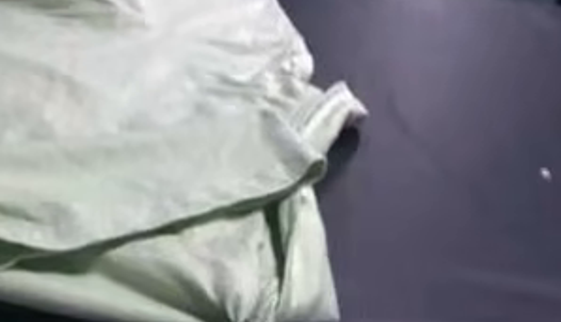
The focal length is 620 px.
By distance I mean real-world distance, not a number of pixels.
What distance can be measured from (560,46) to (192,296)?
1.413ft

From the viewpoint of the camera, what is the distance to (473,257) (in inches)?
12.42

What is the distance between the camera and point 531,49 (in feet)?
1.788

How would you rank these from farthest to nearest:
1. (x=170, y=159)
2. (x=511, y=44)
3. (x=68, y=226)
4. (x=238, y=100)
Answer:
(x=511, y=44), (x=238, y=100), (x=170, y=159), (x=68, y=226)

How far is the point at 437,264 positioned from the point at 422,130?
12.6 cm

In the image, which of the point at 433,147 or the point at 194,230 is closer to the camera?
the point at 194,230

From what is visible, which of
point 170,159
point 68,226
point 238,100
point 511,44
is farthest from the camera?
point 511,44

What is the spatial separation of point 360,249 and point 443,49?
26.6cm

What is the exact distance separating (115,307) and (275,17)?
31.5 centimetres

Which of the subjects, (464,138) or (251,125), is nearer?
(251,125)

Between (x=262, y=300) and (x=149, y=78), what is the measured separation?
0.191 metres

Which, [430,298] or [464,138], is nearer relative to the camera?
[430,298]

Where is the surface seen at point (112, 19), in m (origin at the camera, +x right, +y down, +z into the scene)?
(-0.127, -0.105, 0.459)

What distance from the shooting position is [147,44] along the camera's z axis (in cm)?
43.5

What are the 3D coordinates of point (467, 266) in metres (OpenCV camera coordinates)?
(0.089, 0.052, 0.310)

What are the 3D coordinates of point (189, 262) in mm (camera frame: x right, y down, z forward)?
(-38, 42, 252)

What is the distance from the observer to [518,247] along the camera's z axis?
12.89 inches

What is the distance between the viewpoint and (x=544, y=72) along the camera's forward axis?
0.508m

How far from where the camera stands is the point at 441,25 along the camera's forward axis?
56.8 centimetres

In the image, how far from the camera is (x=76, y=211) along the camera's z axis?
26.3 centimetres

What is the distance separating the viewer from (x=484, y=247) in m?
0.324

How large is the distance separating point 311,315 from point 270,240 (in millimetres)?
43

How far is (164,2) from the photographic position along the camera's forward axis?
1.654 feet
